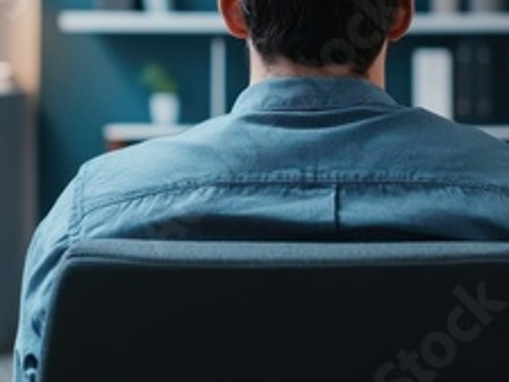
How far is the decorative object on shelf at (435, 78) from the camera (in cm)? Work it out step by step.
Endpoints: (433, 47), (433, 112)
Physical span ~ 26.7 cm
Apparent span = 112 - 47 = 65 px
Focal length ~ 1180 px
Distance = focal length * physical span / apparent span = 1180 * 26.7 / 65 = 484.7 cm
